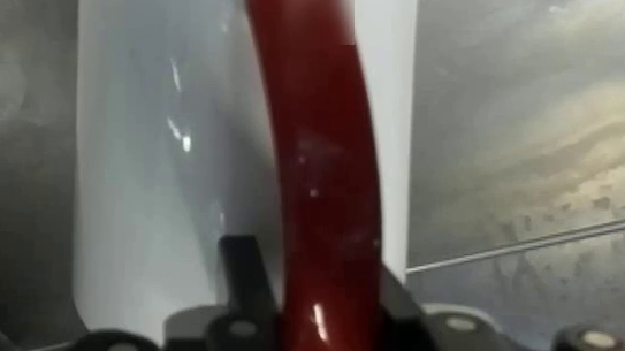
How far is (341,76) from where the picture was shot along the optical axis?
0.517ft

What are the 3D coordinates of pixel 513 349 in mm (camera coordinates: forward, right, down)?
(134, 29, 26)

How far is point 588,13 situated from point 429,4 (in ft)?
0.173

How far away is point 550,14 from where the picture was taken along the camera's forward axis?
0.280 meters

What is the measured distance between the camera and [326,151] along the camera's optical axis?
15.2cm

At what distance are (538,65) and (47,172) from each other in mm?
172

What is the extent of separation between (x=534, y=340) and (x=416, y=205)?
104 millimetres

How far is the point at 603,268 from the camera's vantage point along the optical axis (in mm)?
404

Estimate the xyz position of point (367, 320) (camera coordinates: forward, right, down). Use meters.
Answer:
(0.140, 0.008, 0.023)

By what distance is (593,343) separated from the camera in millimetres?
130

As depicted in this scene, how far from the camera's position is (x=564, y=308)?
41.0 centimetres

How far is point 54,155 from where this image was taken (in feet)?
0.953

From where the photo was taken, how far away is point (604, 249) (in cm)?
40.0

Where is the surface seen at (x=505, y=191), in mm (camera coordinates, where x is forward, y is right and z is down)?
(360, 75, 7)

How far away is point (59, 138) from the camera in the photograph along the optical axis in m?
0.283
